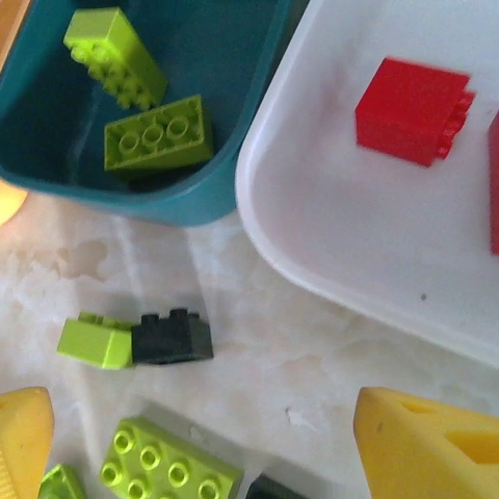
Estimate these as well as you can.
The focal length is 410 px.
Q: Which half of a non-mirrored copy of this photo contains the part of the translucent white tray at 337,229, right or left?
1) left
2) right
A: 2
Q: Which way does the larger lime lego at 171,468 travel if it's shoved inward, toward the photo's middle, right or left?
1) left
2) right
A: 2
